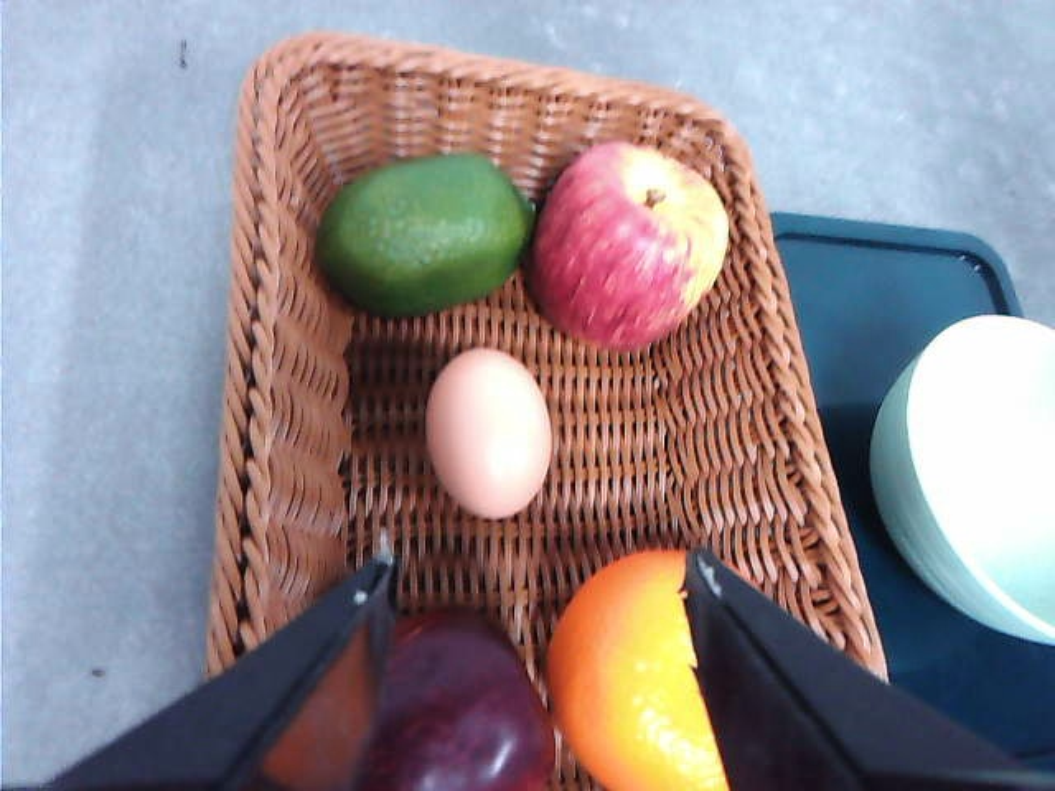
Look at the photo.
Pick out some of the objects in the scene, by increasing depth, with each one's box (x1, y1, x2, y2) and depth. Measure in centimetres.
1. red apple: [354, 610, 556, 791]; 19.1 cm
2. orange fruit: [546, 550, 727, 791]; 21.1 cm
3. brown egg: [427, 348, 552, 519]; 24.7 cm
4. green avocado: [315, 153, 534, 316]; 25.3 cm
5. red apple: [528, 142, 729, 351]; 25.7 cm
6. brown wicker basket: [208, 33, 885, 679]; 29.5 cm
7. light green bowl: [870, 316, 1055, 644]; 35.5 cm
8. dark teal tray: [773, 214, 1055, 770]; 38.9 cm

